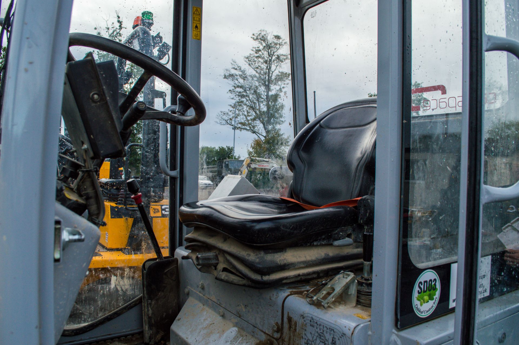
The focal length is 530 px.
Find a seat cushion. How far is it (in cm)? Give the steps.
Location: (269, 220)
Endpoints: (178, 213), (354, 223)
Apparent size = sqrt((354 - 178)^2 + (223 - 213)^2) = 176 px
True size ≈ 44.8 cm
Depth = focal length * true size / apparent size = 530 * 44.8 / 176 = 134.9 cm
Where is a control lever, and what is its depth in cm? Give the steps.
Location: (366, 249)
Endpoints: (364, 306), (368, 195)
Apparent size = sqrt((368 - 364)^2 + (306 - 195)^2) = 111 px
True size ≈ 25.7 cm
Depth = focal length * true size / apparent size = 530 * 25.7 / 111 = 122.7 cm
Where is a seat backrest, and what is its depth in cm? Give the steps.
Location: (336, 155)
Endpoints: (305, 203), (373, 97)
Apparent size = sqrt((373 - 305)^2 + (203 - 97)^2) = 126 px
True size ≈ 39.7 cm
Depth = focal length * true size / apparent size = 530 * 39.7 / 126 = 167.0 cm
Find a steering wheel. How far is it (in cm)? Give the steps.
Location: (145, 76)
Endpoints: (75, 33), (204, 116)
Apparent size = sqrt((204 - 75)^2 + (116 - 33)^2) = 153 px
True size ≈ 33.1 cm
Depth = focal length * true size / apparent size = 530 * 33.1 / 153 = 114.7 cm
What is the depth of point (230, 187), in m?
1.92
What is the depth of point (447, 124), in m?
1.07
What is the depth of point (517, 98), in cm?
109.2
